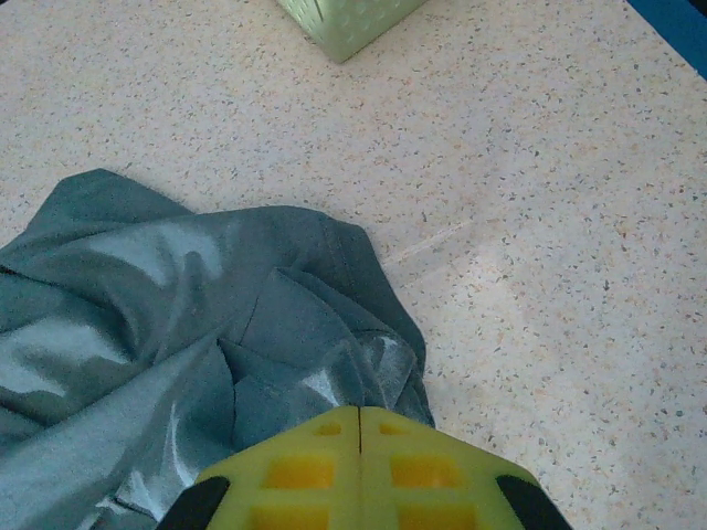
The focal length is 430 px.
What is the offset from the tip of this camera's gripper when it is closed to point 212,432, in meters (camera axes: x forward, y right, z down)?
(0.149, -0.082, 0.057)

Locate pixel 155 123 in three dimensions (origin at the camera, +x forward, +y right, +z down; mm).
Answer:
(370, -172, -126)

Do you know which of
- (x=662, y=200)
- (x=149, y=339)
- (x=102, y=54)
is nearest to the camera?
(x=662, y=200)

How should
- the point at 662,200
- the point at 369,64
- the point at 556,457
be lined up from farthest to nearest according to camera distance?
the point at 369,64 → the point at 662,200 → the point at 556,457

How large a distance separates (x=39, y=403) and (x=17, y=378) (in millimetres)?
22

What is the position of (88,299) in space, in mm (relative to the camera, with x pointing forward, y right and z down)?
(297, -184, 21)

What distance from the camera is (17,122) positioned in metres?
0.41

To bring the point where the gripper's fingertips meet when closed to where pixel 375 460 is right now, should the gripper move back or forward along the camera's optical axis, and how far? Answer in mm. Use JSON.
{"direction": "back", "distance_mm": 26}

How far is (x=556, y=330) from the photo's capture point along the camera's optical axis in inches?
10.03

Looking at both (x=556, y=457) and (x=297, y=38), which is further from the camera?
(x=297, y=38)

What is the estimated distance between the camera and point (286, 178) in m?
0.33

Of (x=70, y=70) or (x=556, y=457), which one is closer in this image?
(x=556, y=457)

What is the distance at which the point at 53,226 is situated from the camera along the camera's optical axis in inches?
12.36

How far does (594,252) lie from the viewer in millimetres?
262

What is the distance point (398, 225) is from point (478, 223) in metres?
0.05

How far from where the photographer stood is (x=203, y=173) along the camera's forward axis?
0.34 meters

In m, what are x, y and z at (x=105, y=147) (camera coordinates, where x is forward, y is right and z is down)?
(0.375, -0.218, -0.107)

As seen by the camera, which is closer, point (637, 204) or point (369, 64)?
point (637, 204)

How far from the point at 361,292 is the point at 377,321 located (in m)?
0.03

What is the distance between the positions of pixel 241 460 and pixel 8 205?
1.429 feet

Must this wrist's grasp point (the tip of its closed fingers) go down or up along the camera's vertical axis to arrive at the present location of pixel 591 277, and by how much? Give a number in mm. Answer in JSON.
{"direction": "up", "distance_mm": 30}

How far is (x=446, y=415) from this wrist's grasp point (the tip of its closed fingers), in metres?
0.18

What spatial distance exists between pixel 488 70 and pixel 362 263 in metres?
0.17

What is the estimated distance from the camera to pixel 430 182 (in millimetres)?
299

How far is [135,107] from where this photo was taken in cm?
38.0

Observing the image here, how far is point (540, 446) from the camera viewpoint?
24.0cm
